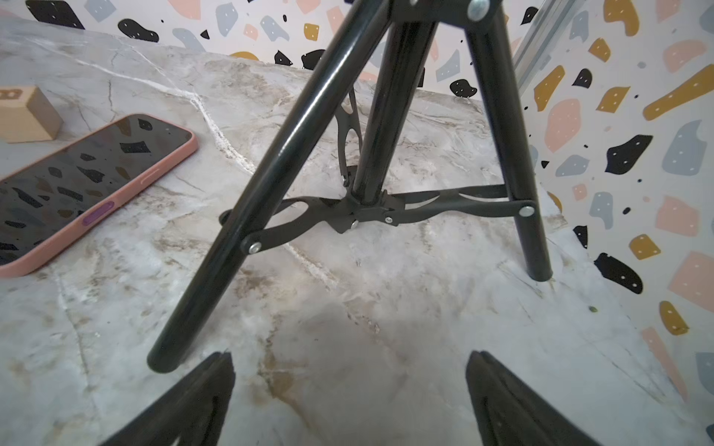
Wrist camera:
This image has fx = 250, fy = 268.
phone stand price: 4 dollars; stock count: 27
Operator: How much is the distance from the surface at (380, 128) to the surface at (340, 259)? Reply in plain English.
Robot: The distance of the surface at (380, 128) from the surface at (340, 259) is about 93 mm.
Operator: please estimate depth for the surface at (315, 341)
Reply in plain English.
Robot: The estimated depth of the surface at (315, 341) from the camera is 154 mm.
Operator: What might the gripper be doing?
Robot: Approaching the tripod
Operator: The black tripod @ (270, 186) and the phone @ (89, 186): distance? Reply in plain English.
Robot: The black tripod @ (270, 186) and the phone @ (89, 186) sit about 170 mm from each other.
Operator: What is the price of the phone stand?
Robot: The phone stand costs 4 dollars.
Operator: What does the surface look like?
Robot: It is a pale, veined surface that looks like marble.
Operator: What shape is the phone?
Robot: The phone is a flat rectangle with rounded corners.
